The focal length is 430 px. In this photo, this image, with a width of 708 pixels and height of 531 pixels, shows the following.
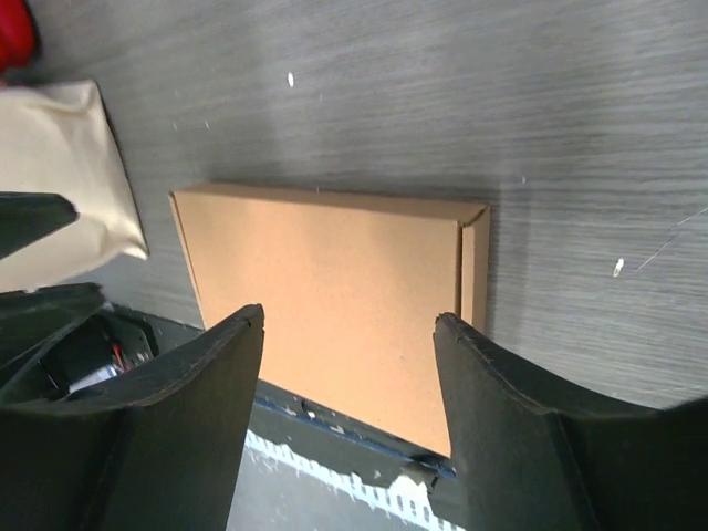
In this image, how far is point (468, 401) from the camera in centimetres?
10.5

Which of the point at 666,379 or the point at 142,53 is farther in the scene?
the point at 142,53

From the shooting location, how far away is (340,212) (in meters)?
0.21

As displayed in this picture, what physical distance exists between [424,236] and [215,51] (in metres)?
0.17

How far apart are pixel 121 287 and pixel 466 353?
17.36 inches

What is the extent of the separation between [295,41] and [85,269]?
26.1 cm

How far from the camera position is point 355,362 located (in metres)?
0.24

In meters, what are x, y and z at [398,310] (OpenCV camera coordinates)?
(0.021, 0.022, 0.213)

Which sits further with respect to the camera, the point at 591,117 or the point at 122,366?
the point at 122,366

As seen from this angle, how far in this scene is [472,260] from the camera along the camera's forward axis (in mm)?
183

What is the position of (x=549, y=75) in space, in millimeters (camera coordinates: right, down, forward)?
(75, -74, 167)

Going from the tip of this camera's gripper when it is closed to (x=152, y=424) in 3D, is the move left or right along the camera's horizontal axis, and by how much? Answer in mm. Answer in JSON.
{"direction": "left", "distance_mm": 30}

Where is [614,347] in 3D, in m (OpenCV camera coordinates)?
(0.118, 0.038, 0.195)

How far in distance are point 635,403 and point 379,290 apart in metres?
0.13

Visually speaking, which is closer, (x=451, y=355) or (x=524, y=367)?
(x=524, y=367)

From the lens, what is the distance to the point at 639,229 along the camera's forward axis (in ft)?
0.56

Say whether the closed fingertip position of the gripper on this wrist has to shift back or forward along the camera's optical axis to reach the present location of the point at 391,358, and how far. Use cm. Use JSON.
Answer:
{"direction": "forward", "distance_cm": 7.9}

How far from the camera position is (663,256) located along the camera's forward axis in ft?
0.56

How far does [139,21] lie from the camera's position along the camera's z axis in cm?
28.1

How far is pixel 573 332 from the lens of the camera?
20.3 centimetres

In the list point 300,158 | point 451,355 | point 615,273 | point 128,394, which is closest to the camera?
point 128,394

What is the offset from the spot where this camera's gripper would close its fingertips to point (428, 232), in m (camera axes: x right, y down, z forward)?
(0.034, -0.032, 0.039)

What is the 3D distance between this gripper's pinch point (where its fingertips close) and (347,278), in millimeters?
76

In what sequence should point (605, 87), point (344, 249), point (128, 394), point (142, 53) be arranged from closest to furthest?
point (128, 394)
point (605, 87)
point (344, 249)
point (142, 53)

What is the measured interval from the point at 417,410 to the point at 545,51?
0.18 metres

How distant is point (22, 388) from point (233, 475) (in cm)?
40.5

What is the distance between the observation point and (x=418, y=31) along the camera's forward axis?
0.19 meters
